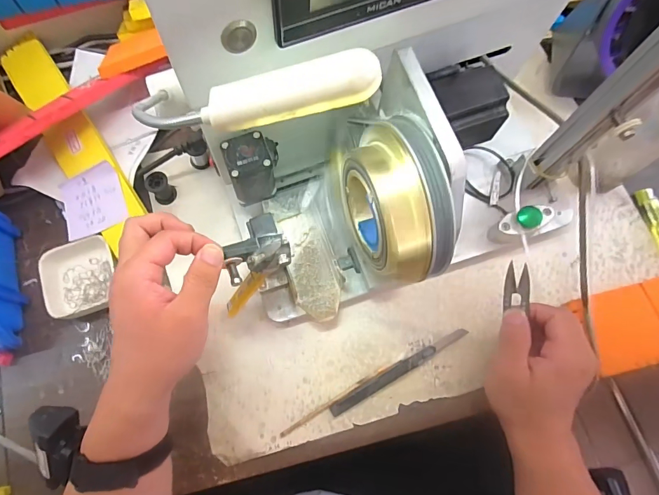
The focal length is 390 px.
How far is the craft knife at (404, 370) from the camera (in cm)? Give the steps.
Edge pixels: (330, 411), (465, 330)
True span parallel to the image plane ≈ 16.8 cm
Apparent span = √((465 − 330)² + (411 − 330)²) = 157 px
Distance from the camera = focal length × true span ÷ apparent span = 390 × 16.8 ÷ 157 = 41.7 cm
